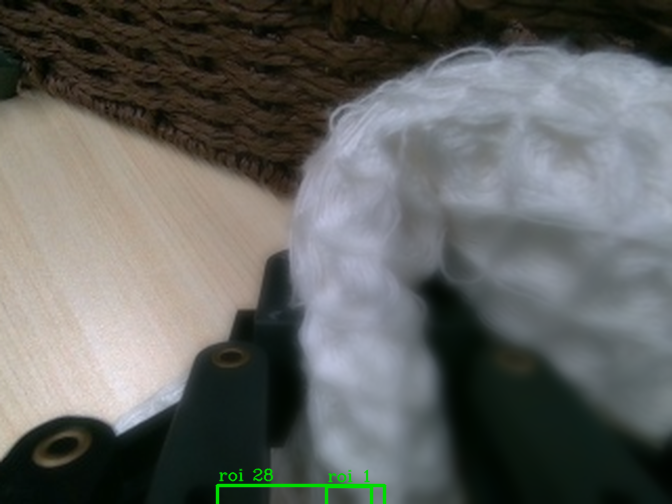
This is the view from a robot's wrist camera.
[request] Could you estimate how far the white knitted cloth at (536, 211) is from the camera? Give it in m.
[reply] Around 0.074 m.
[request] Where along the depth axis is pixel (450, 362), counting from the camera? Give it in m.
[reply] Around 0.080 m.
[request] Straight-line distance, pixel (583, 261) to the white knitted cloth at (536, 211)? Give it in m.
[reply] Around 0.011 m.
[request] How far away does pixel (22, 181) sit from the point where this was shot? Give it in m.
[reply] Around 0.152 m.
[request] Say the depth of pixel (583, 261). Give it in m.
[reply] Around 0.075 m.
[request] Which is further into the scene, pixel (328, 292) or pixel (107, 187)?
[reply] Pixel (107, 187).
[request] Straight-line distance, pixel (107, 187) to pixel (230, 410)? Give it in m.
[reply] Around 0.119 m.
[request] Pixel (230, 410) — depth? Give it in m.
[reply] Around 0.059 m.
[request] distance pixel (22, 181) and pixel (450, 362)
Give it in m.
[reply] Around 0.155 m.
